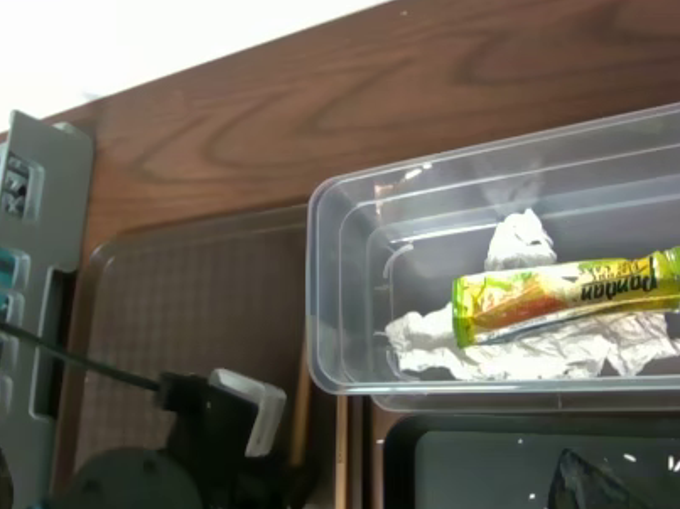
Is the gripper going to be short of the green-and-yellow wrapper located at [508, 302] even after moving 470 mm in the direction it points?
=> no
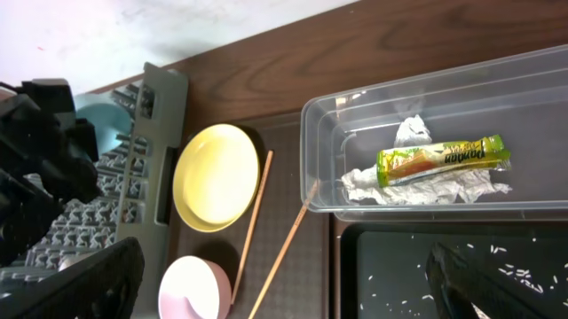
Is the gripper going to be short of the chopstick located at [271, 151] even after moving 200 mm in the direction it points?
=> yes
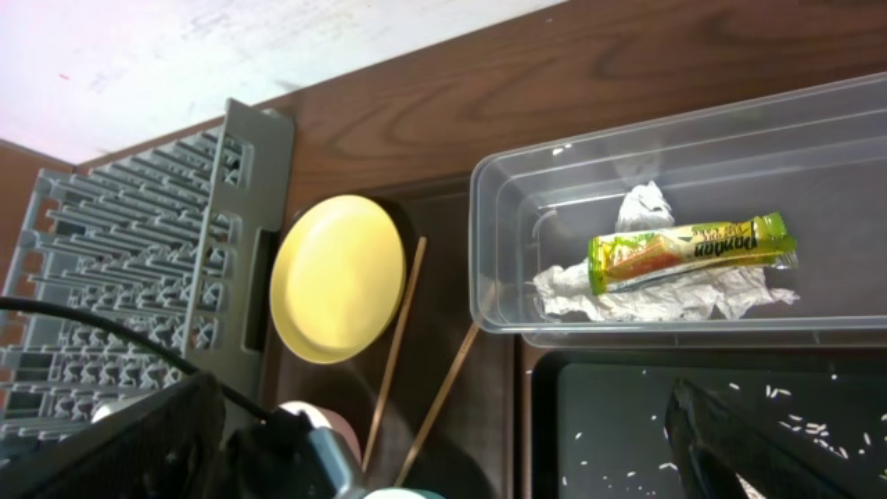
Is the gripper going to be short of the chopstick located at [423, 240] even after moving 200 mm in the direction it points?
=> yes
